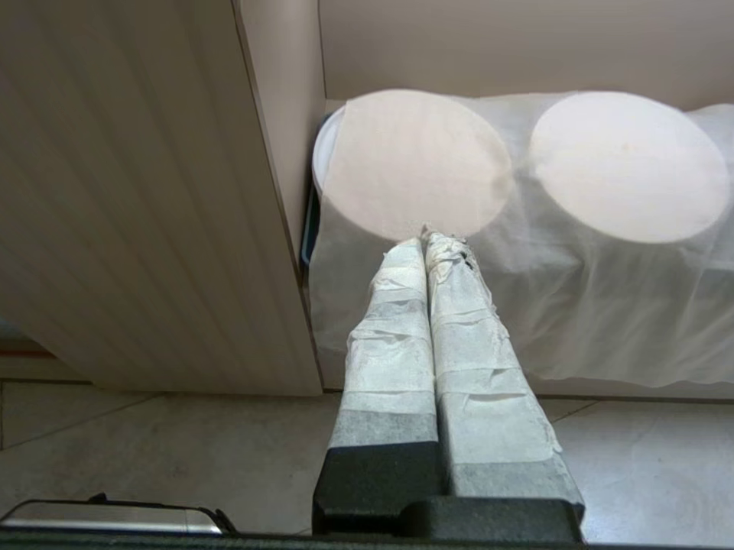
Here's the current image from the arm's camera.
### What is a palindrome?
A palindrome is a word or phrase that reads the same forwards and backwards.

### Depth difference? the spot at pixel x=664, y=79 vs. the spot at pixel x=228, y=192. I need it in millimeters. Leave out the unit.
276

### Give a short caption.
A taped gripper reaches toward two round white shapes under a sheer covering.

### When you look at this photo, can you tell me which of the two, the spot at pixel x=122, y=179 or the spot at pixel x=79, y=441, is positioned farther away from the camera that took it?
spot at pixel x=79, y=441

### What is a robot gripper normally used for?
It is used to grasp and move objects.

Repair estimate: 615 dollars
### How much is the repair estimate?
615 dollars

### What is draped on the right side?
A sheer white cloth

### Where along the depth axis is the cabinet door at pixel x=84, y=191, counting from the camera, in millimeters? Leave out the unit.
426

